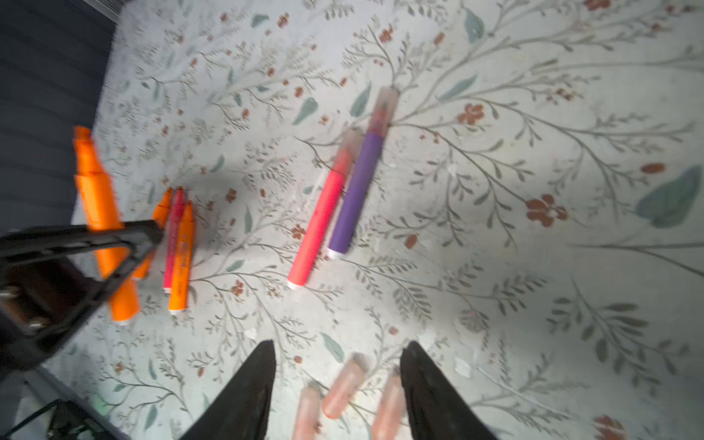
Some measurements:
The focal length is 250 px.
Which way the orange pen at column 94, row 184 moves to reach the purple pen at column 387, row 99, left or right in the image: right.
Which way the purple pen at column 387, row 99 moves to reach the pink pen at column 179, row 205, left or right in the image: left.
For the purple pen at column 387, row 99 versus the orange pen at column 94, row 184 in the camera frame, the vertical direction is up.
